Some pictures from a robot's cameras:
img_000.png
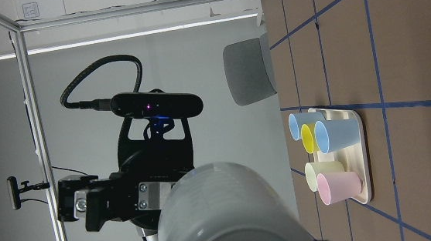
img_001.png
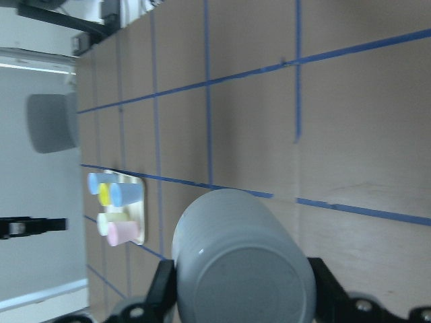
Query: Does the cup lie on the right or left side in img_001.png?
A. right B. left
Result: B.
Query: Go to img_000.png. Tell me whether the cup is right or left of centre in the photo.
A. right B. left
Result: A.
